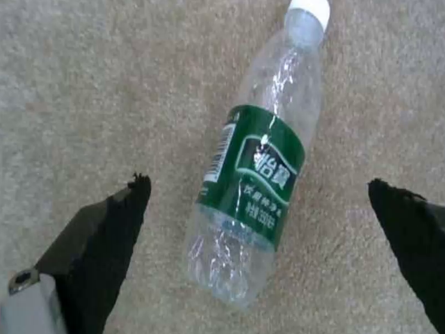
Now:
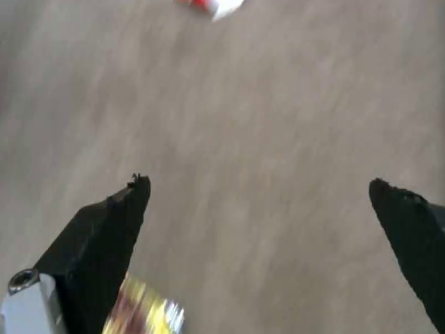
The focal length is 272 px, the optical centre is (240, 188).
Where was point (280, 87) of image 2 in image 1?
out of view
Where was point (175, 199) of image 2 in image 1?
[36, 191]
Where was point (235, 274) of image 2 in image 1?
[191, 289]
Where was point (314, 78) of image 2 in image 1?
out of view
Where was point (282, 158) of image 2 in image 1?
[236, 28]
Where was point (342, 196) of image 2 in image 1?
[355, 69]
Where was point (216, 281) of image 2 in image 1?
[159, 317]
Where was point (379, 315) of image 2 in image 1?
hidden
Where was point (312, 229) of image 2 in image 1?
[313, 149]
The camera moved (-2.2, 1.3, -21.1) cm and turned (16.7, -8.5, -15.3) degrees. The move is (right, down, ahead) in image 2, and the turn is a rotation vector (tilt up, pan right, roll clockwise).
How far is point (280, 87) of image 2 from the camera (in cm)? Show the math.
In image 1: out of view, so can't triangulate
Estimated depth ≈ 48.3 cm
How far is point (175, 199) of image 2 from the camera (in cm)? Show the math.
In image 1: (36, 191)
Lens distortion: small
With the camera's turn undone = (36, 191) rotated by (-16.7, 8.5, 15.3) degrees = (86, 222)
Parallax in x = 86 − 175 = -89 px
Pixels from centre = 86 − 240 = -154 px
Depth = (focal length × move right − pixels from centre × move ahead) / parallax = (272 × (-2.2) − (-154) × (-21.1)) / (-89) = (-598.4 − 3249.4) / (-89) = -3847.8 / (-89) = 43.2 cm
